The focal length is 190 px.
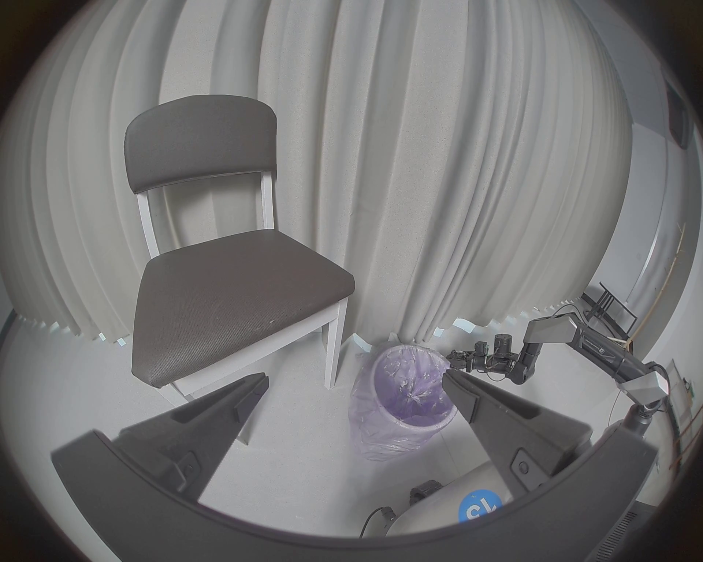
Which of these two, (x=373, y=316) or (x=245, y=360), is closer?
(x=245, y=360)

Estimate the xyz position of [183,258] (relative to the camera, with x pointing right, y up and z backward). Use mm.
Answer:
(-372, 53, -338)

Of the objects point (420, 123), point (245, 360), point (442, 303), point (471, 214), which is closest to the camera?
point (245, 360)

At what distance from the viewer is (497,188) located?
0.432 m

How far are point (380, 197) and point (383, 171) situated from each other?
0.230ft

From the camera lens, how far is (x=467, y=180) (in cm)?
42.2

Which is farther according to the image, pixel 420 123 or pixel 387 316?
pixel 387 316

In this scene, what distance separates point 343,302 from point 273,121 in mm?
494

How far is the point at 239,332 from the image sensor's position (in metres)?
0.226

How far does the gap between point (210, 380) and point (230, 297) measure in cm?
13.2

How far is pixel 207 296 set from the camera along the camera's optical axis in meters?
0.259

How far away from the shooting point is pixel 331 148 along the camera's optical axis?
40.4cm

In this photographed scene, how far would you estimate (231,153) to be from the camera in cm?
36.5

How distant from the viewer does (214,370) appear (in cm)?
22.2

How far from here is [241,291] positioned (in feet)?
0.928

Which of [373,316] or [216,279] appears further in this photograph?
[373,316]

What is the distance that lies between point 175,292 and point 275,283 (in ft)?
0.591

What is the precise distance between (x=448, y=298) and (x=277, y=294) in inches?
23.84

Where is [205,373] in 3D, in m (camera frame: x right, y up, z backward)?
(-0.204, -0.128, -0.212)

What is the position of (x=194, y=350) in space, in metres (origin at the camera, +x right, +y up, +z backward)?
(-0.193, -0.085, -0.187)

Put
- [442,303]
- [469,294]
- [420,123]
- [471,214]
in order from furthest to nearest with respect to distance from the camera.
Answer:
[469,294]
[442,303]
[471,214]
[420,123]

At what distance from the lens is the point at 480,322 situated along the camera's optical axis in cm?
90.9

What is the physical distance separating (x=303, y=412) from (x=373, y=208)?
2.079 feet
